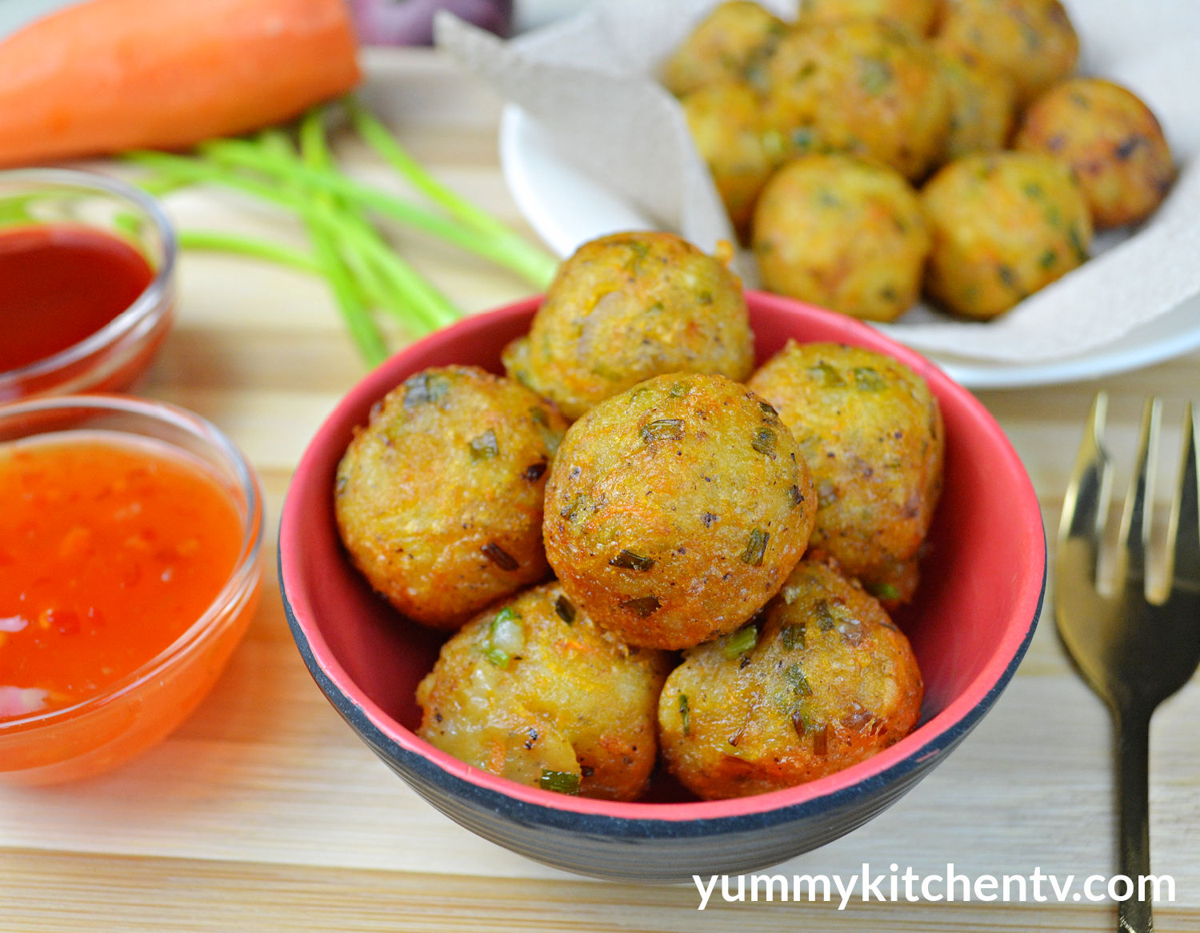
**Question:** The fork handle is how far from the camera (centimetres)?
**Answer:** 23.4 centimetres

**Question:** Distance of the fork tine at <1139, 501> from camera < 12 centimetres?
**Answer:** no

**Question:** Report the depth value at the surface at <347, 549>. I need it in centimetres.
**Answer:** 23.5 centimetres

